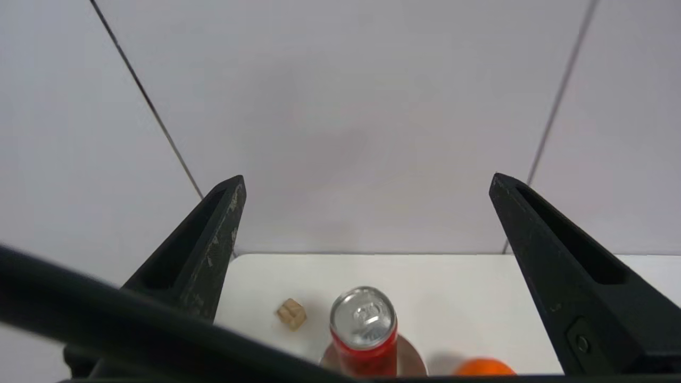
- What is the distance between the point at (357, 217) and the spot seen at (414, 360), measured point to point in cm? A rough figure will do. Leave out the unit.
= 18
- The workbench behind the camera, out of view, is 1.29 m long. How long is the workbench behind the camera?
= 1.29 m long
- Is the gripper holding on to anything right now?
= No, its jaws are open and not holding anything.
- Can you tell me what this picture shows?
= An open black gripper faces a white surface with a red can with a silver top, a small tan block and a round orange object, against pale panels.
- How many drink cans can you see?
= One
